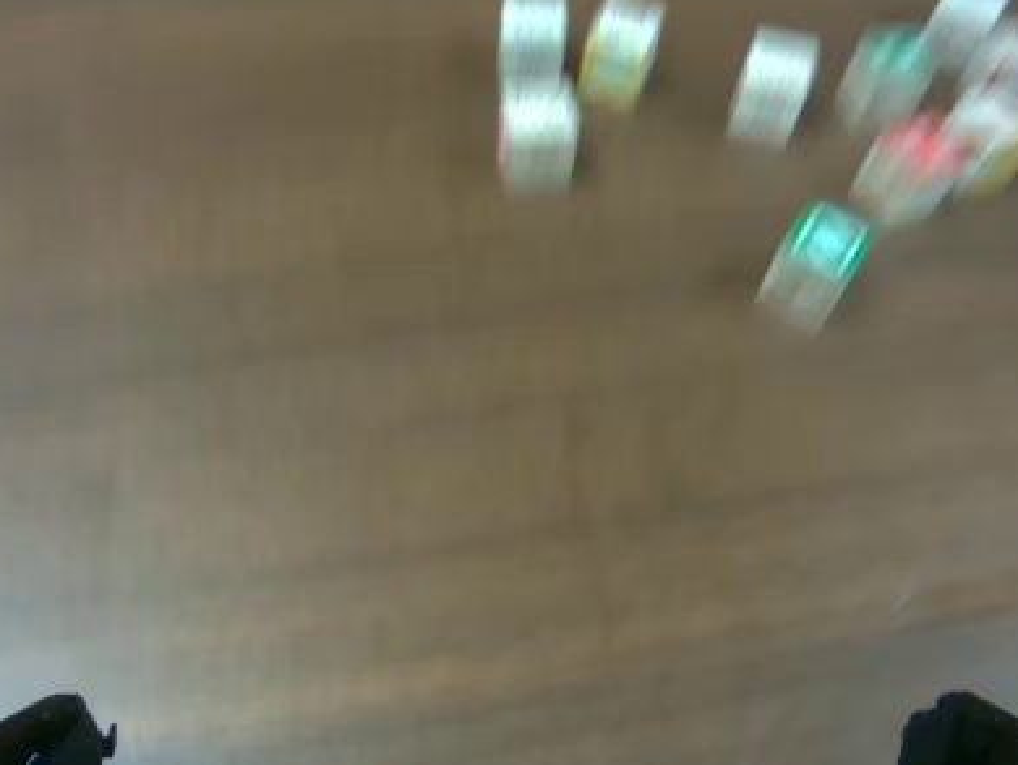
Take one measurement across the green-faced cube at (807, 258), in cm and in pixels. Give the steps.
Actual span ≈ 2.9 cm
Edge pixels: (785, 244), (847, 283)
Span in pixels = √((847 - 785)² + (283 - 244)²) = 73 px
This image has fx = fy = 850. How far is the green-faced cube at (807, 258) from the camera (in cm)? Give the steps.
Depth = focal length × actual span / span in pixels = 850 × 2.9 / 73 = 33.8 cm
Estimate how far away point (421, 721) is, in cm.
26.5
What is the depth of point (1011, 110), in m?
0.414
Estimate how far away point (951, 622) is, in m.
0.296
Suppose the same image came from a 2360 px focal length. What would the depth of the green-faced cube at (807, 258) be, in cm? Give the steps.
Depth = focal length × actual span / span in pixels = 2360 × 2.9 / 73 = 93.8 cm
